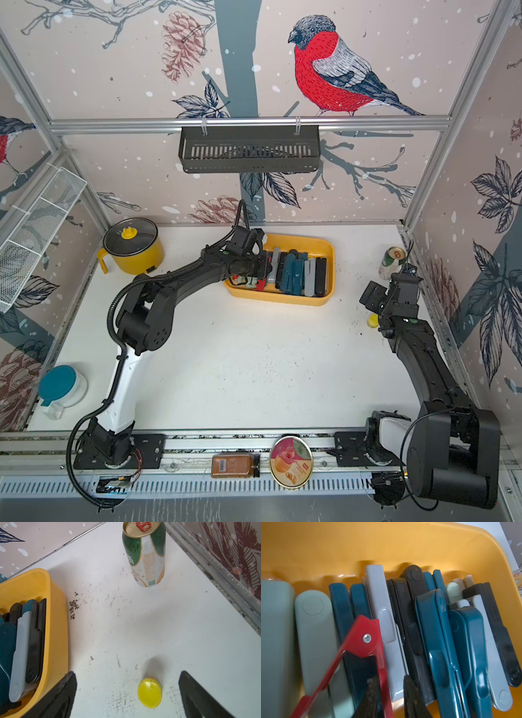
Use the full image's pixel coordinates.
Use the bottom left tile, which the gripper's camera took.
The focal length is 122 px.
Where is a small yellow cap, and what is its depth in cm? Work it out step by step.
Position in the image: (150, 692)
Edge pixels: (137, 693), (162, 693)
Apparent span = 162 - 137 = 25 px
True span ~ 3.3 cm
Depth = focal length * true span / apparent span = 122 * 3.3 / 25 = 16.1 cm
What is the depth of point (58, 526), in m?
0.384
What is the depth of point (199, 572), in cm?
24.7
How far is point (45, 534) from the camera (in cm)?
38.6
